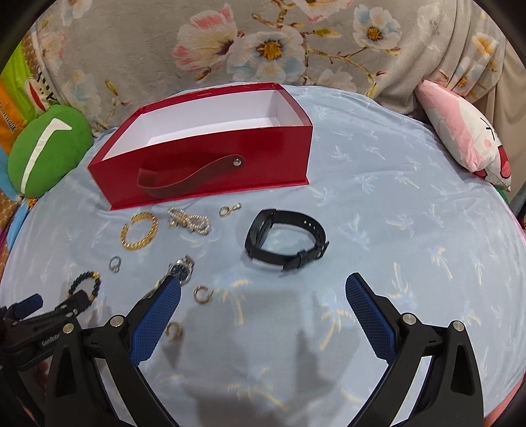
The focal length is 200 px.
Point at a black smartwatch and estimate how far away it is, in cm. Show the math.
Location: (269, 217)
Endpoints: (250, 226), (324, 253)
Apparent size = √((324 - 250)² + (253 - 226)²) = 79 px
Real size ≈ 8.0 cm
Depth = focal length · real size / apparent size = 200 · 8.0 / 79 = 20.3 cm
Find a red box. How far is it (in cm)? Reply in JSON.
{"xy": [242, 137], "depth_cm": 22.4}
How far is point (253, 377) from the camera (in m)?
0.134
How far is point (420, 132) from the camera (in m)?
0.422
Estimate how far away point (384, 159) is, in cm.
34.1
